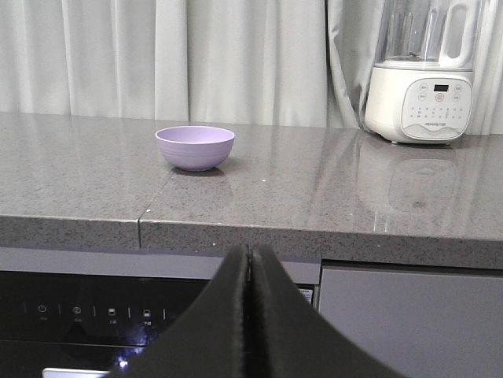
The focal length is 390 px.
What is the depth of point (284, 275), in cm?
9.7
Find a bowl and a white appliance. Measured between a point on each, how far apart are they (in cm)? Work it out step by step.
Bowl: pixel (196, 149), depth ≈ 60.7 cm
White appliance: pixel (420, 100), depth ≈ 83.2 cm
Gap in the image plane ≈ 45.8 cm
Depth gap = 83.2 - 60.7 = 22.5 cm
Distance = sqrt(gap in the image plane^2 + depth gap^2) = sqrt(45.8^2 + 22.5^2) = 51.0 cm
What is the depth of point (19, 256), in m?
0.496
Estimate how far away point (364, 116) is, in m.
1.060
